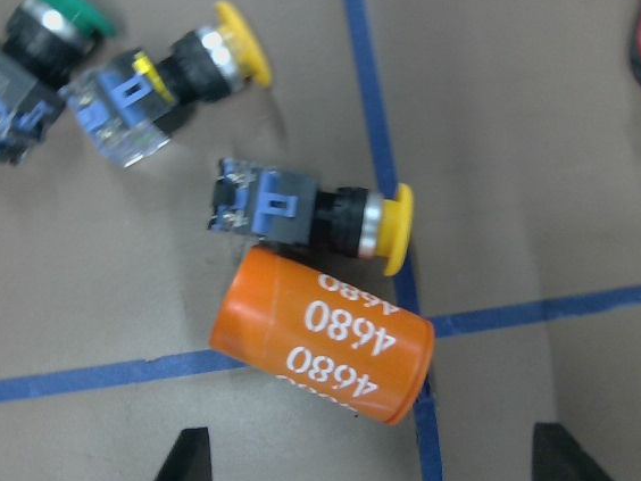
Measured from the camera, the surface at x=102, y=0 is 0.24 m away.
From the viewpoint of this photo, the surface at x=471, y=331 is 0.24 m away.
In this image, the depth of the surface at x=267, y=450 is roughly 0.24 m.
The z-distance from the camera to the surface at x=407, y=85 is 0.25 m.
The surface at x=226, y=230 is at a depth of 0.21 m.
